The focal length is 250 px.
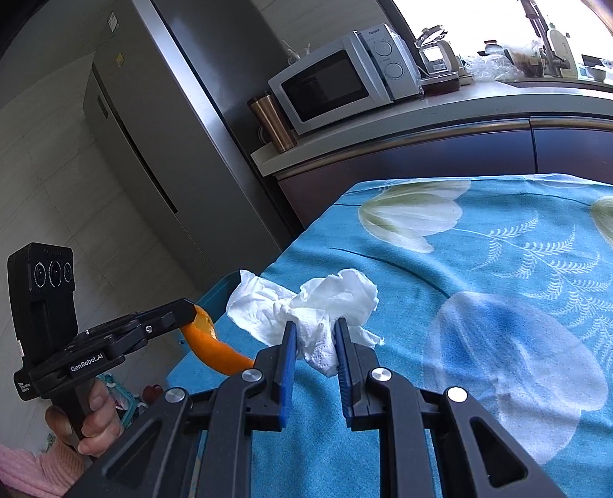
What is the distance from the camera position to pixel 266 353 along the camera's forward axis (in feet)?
0.303

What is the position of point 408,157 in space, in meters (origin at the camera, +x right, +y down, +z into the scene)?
(0.232, -0.214, 0.517)

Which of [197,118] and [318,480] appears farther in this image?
[197,118]

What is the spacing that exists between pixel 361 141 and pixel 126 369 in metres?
1.622

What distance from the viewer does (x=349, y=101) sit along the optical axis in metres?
0.662

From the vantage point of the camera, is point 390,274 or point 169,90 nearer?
point 390,274

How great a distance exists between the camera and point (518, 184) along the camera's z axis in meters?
0.209

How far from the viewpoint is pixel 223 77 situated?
665 mm

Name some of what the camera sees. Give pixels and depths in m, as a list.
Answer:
- crumpled tissue (312, 306): 0.125 m

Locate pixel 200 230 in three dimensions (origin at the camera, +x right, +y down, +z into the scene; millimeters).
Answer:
(-451, -83, 1007)

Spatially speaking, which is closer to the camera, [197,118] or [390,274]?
[390,274]

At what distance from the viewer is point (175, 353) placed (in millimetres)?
1347

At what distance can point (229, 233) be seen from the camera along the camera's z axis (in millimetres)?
910

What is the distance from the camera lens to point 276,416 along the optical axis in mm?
61

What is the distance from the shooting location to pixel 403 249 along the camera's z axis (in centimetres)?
23.9

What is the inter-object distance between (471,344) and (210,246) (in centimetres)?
107.0

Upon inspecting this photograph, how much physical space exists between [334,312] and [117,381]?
161.5 cm

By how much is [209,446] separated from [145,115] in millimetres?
1018
